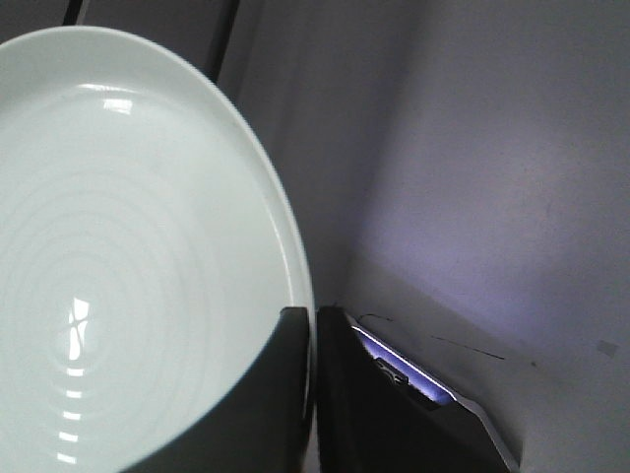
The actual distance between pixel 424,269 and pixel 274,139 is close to 1.218 meters.
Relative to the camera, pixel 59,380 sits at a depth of 0.157 meters.
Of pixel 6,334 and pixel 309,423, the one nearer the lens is pixel 309,423.
